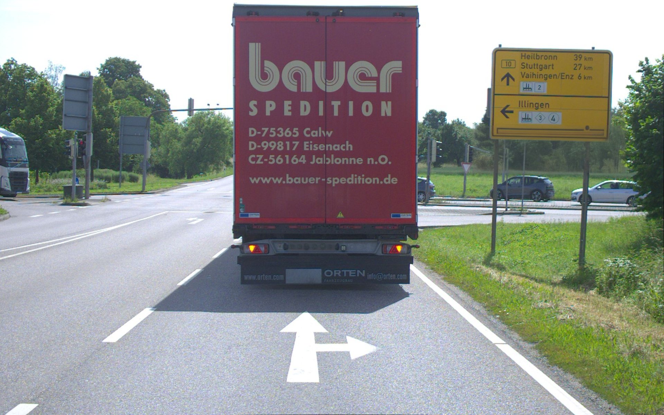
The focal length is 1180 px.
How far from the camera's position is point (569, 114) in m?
24.9

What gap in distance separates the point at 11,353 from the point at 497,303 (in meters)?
6.86

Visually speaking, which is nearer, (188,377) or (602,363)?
(188,377)

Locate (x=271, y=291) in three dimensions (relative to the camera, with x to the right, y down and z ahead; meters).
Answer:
(-0.80, 1.21, 16.35)

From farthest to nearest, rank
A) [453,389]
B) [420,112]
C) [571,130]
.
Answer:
[571,130], [420,112], [453,389]

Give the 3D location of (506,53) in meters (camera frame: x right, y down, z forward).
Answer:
(3.74, -3.14, 25.04)

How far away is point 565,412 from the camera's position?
806 centimetres

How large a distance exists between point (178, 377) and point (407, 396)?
6.14 feet

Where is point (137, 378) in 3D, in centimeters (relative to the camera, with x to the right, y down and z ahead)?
(-147, 134, 911)

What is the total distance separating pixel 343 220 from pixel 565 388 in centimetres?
749

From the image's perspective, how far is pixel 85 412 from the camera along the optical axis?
7.75m

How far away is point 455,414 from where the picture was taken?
797 centimetres

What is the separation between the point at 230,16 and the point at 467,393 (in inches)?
335

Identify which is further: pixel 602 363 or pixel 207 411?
pixel 602 363

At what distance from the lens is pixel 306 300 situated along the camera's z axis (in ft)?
50.0

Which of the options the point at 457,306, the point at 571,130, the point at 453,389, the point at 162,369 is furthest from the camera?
the point at 571,130

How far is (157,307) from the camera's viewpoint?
14.0m

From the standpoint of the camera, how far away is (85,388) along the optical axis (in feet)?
28.2

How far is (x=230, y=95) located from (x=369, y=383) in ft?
25.4

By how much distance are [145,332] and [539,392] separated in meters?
4.58

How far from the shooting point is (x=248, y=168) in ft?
52.7

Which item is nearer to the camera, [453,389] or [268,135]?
[453,389]

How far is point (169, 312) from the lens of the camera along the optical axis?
44.7ft
